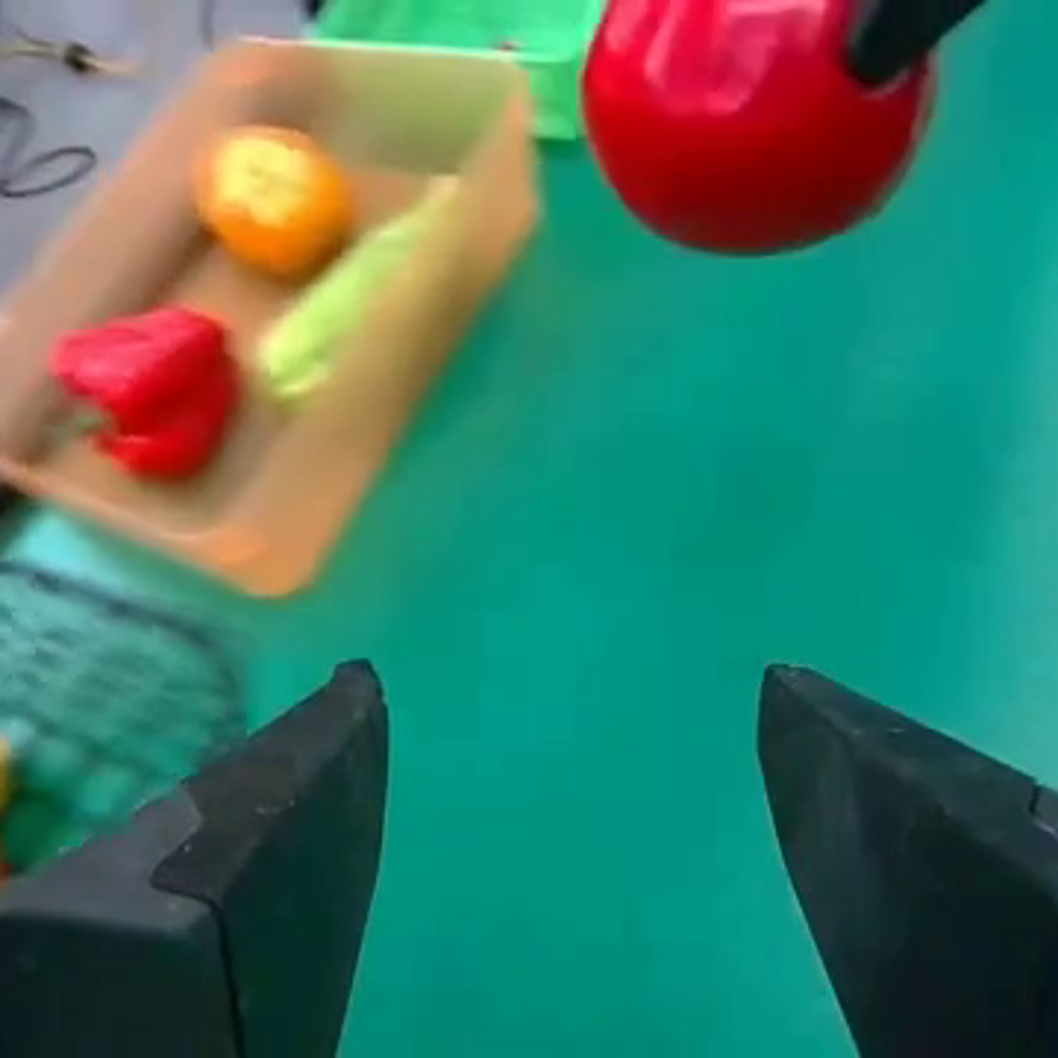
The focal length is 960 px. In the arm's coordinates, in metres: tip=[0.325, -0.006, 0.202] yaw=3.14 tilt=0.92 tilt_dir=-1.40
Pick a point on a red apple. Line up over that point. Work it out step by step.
Red apple: pixel (753, 148)
Where the gripper would land: (685, 962)
Error right in the image: about 0.037 m
Error up in the image: about 0.114 m
Image right, in the arm's axes = (cos(yaw), sin(yaw)) = (cos(3.14), sin(3.14)) = (-1.000, 0.002)
Image up, in the arm's axes = (-sin(yaw), cos(yaw)) = (-0.002, -1.000)
Move = error right * image right + error up * image up = 0.037 * (-1.000, 0.002) + 0.114 * (-0.002, -1.000) = (-0.037, -0.114) m
Goal = tip + move = (0.325, -0.006) + (-0.037, -0.114) = (0.288, -0.120) m
Distance to move = sqrt((-0.037)^2 + (-0.114)^2) = 0.120 m
Lined up before moving (within 0.02 m)? 0.120 >= 0.02, so no
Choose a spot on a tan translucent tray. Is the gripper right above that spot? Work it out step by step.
Tan translucent tray: pixel (412, 116)
Where the gripper would land: (685, 962)
Error right in the image: about -0.087 m
Error up in the image: about 0.380 m
Image right, in the arm's axes = (cos(yaw), sin(yaw)) = (cos(3.14), sin(3.14)) = (-1.000, 0.002)
Image up, in the arm's axes = (-sin(yaw), cos(yaw)) = (-0.002, -1.000)
Move = error right * image right + error up * image up = -0.087 * (-1.000, 0.002) + 0.380 * (-0.002, -1.000) = (0.086, -0.380) m
Goal = tip + move = (0.325, -0.006) + (0.086, -0.380) = (0.411, -0.386) m
Distance to move = sqrt(0.086^2 + (-0.380)^2) = 0.390 m
Lined up (within 0.02 m)? 0.390 >= 0.02, so no
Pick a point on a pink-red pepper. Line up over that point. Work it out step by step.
Pink-red pepper: pixel (145, 365)
Where the gripper would land: (685, 962)
Error right in the image: about -0.189 m
Error up in the image: about 0.224 m
Image right, in the arm's axes = (cos(yaw), sin(yaw)) = (cos(3.14), sin(3.14)) = (-1.000, 0.002)
Image up, in the arm's axes = (-sin(yaw), cos(yaw)) = (-0.002, -1.000)
Move = error right * image right + error up * image up = -0.189 * (-1.000, 0.002) + 0.224 * (-0.002, -1.000) = (0.189, -0.224) m
Goal = tip + move = (0.325, -0.006) + (0.189, -0.224) = (0.514, -0.230) m
Distance to move = sqrt(0.189^2 + (-0.224)^2) = 0.293 m
Lined up before moving (within 0.02 m)? 0.293 >= 0.02, so no
